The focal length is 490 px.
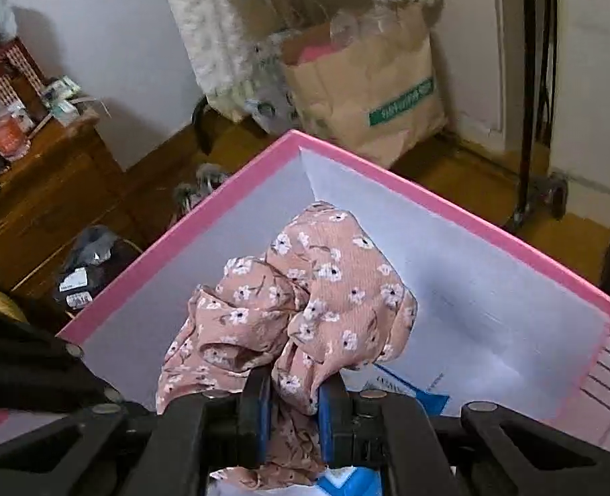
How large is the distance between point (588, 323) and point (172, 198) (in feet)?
4.376

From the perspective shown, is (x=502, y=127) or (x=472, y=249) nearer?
(x=472, y=249)

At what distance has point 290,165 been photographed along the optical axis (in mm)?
301

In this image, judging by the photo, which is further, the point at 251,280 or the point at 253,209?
the point at 253,209

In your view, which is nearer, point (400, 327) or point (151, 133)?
point (400, 327)

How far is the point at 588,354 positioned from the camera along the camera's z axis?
0.640ft

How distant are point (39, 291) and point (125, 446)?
111.9 cm

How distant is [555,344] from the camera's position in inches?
8.83

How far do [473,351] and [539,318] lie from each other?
7.3 cm

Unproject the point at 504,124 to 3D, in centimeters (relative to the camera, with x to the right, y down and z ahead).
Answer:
(51.1, -31.6, 118.3)

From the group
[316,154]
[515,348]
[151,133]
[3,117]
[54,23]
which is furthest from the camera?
[151,133]

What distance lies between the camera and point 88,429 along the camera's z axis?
0.253ft

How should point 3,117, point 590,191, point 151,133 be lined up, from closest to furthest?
point 3,117
point 590,191
point 151,133

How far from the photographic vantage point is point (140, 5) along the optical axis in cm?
124.3

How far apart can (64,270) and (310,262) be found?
101.9 cm

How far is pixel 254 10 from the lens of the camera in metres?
1.205

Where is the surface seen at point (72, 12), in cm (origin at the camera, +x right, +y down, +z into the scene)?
(-61.1, -63.2, 112.4)

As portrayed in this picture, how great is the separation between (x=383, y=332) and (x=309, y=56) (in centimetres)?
102.0

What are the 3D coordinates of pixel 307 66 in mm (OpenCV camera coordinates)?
(5, -359, 947)

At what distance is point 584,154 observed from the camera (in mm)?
941

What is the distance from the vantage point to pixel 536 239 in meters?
1.066

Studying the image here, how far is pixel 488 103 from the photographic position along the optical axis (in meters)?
1.169

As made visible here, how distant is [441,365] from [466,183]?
3.389ft
